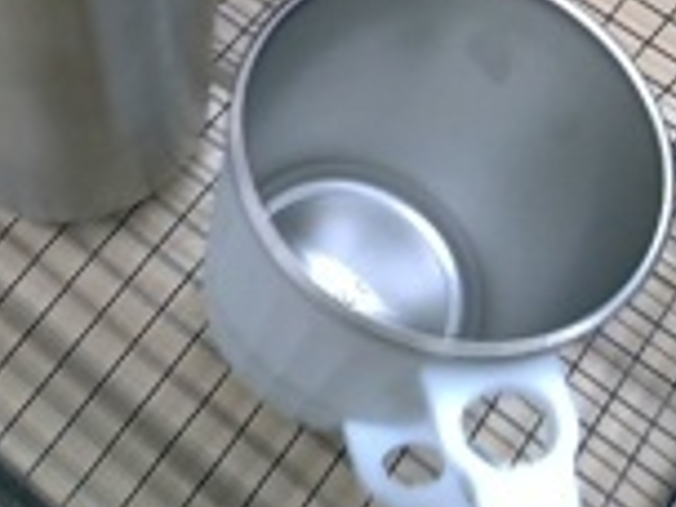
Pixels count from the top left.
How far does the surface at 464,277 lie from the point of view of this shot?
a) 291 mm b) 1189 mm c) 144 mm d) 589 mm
a) 291 mm
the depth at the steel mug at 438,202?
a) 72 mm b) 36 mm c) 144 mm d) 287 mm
d) 287 mm
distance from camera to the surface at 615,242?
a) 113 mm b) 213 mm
b) 213 mm
